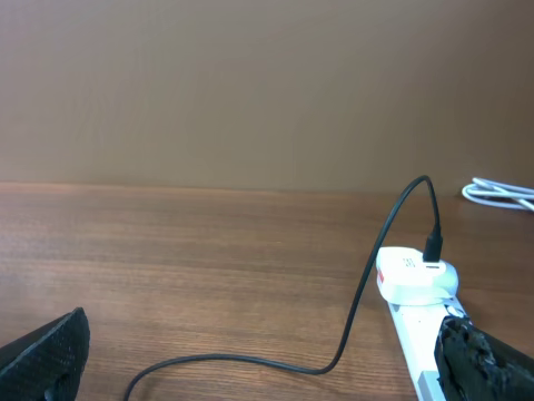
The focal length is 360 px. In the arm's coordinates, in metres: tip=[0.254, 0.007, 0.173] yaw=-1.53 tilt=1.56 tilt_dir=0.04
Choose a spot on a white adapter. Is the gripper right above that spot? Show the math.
White adapter: pixel (416, 282)
Spot straight below the gripper: below the picture
Error right in the picture ≈ 0.140 m
Error up in the picture ≈ 0.196 m
Picture right, in the arm's axes = (cos(yaw), sin(yaw)) = (cos(-1.53), sin(-1.53)) = (0.041, -0.999)
Picture up, in the arm's axes = (-sin(yaw), cos(yaw)) = (0.999, 0.041)
Move = error right · picture right + error up · picture up = 0.140 · (0.041, -0.999) + 0.196 · (0.999, 0.041) = (0.202, -0.132) m
Goal = tip + move = (0.254, 0.007) + (0.202, -0.132) = (0.456, -0.125) m
Length of the move = √(0.202² + (-0.132)²) = 0.241 m
Lined up (within 0.02 m)? 0.241 ≥ 0.02, so no
